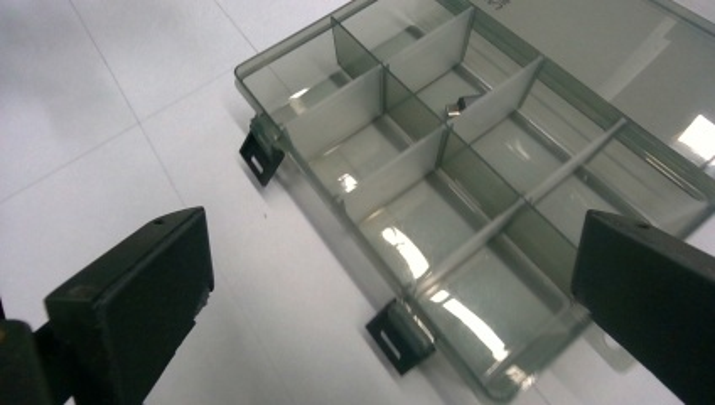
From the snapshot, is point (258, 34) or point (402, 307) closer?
point (402, 307)

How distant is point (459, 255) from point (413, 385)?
0.068 m

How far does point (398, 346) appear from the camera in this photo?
6.22 inches

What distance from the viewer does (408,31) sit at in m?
0.253

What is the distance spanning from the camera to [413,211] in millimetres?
199

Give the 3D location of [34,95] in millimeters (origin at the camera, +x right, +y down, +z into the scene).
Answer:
(-227, -75, 257)

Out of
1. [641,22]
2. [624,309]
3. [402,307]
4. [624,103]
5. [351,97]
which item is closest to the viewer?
[624,309]

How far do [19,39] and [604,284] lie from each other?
1.303ft

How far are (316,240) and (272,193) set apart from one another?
0.129 ft

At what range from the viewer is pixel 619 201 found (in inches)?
7.53

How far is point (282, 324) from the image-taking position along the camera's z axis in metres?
0.182

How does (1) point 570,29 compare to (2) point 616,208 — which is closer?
(2) point 616,208

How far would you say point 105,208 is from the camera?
0.710 ft

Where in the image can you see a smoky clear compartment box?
[508,161]

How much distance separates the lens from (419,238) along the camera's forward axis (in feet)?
0.633

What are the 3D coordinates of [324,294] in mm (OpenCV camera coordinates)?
(-16, 47, 186)

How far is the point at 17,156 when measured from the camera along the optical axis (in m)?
0.237

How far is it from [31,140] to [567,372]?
13.41 inches
